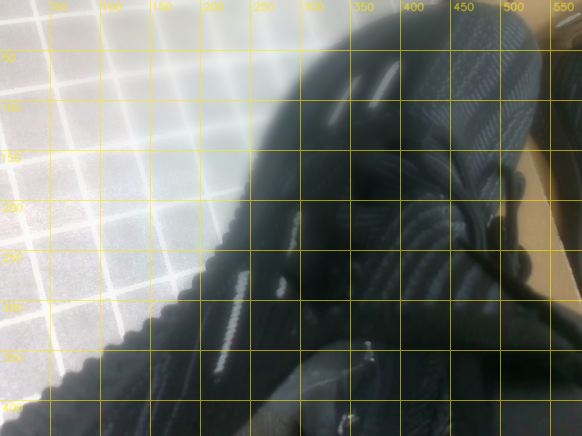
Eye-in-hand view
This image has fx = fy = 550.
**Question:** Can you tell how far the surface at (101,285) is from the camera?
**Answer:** 0.354 m

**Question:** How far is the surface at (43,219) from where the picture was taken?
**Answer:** 0.351 m

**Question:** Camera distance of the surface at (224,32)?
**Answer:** 0.415 m

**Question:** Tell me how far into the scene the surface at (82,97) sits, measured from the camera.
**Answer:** 0.373 m

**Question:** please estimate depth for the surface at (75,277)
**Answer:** 0.350 m

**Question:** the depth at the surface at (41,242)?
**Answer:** 0.348 m

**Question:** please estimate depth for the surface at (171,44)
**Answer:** 0.400 m

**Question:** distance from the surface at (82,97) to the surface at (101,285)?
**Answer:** 0.128 m

